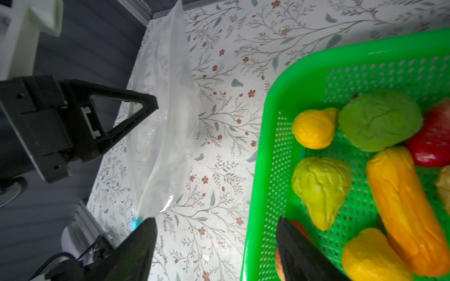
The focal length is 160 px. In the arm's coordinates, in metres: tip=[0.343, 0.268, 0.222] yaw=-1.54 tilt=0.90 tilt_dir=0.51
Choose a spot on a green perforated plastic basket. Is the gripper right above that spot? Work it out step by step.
Green perforated plastic basket: pixel (270, 146)
Going straight down, the gripper lands at: (263, 207)
Offset right in the picture ≈ 0.016 m
Offset up in the picture ≈ 0.068 m
Picture right, in the arm's axes = (cos(yaw), sin(yaw)) = (cos(-1.54), sin(-1.54)) = (0.031, -1.000)
Picture up, in the arm's axes = (-sin(yaw), cos(yaw)) = (1.000, 0.031)
Move = offset right × picture right + offset up × picture up = 0.016 × (0.031, -1.000) + 0.068 × (1.000, 0.031) = (0.068, -0.014) m
New position = tip + move = (0.343, 0.268) + (0.068, -0.014) = (0.411, 0.254) m
Length of the move = √(0.068² + (-0.014)²) = 0.069 m
Lined up (within 0.02 m)? 0.069 ≥ 0.02, so no
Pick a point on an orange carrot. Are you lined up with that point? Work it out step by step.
Orange carrot: pixel (404, 206)
Going straight down, the gripper lands at: (263, 207)
Offset right in the picture ≈ 0.135 m
Offset up in the picture ≈ 0.002 m
Picture right, in the arm's axes = (cos(yaw), sin(yaw)) = (cos(-1.54), sin(-1.54)) = (0.031, -1.000)
Picture up, in the arm's axes = (-sin(yaw), cos(yaw)) = (1.000, 0.031)
Move = offset right × picture right + offset up × picture up = 0.135 × (0.031, -1.000) + 0.002 × (1.000, 0.031) = (0.006, -0.135) m
New position = tip + move = (0.343, 0.268) + (0.006, -0.135) = (0.349, 0.133) m
Length of the move = √(0.006² + (-0.135)²) = 0.135 m
Lined up (within 0.02 m)? 0.135 ≥ 0.02, so no
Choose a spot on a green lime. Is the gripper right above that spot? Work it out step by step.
Green lime: pixel (380, 119)
Going straight down, the gripper lands at: (263, 207)
Offset right in the picture ≈ 0.128 m
Offset up in the picture ≈ 0.085 m
Picture right, in the arm's axes = (cos(yaw), sin(yaw)) = (cos(-1.54), sin(-1.54)) = (0.031, -1.000)
Picture up, in the arm's axes = (-sin(yaw), cos(yaw)) = (1.000, 0.031)
Move = offset right × picture right + offset up × picture up = 0.128 × (0.031, -1.000) + 0.085 × (1.000, 0.031) = (0.089, -0.125) m
New position = tip + move = (0.343, 0.268) + (0.089, -0.125) = (0.432, 0.143) m
Length of the move = √(0.089² + (-0.125)²) = 0.153 m
Lined up (within 0.02 m)? 0.153 ≥ 0.02, so no
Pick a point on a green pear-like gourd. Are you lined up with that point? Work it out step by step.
Green pear-like gourd: pixel (321, 190)
Going straight down, the gripper lands at: (263, 207)
Offset right in the picture ≈ 0.064 m
Offset up in the picture ≈ 0.018 m
Picture right, in the arm's axes = (cos(yaw), sin(yaw)) = (cos(-1.54), sin(-1.54)) = (0.031, -1.000)
Picture up, in the arm's axes = (-sin(yaw), cos(yaw)) = (1.000, 0.031)
Move = offset right × picture right + offset up × picture up = 0.064 × (0.031, -1.000) + 0.018 × (1.000, 0.031) = (0.020, -0.063) m
New position = tip + move = (0.343, 0.268) + (0.020, -0.063) = (0.363, 0.205) m
Length of the move = √(0.020² + (-0.063)²) = 0.066 m
Lined up (within 0.02 m)? 0.066 ≥ 0.02, so no
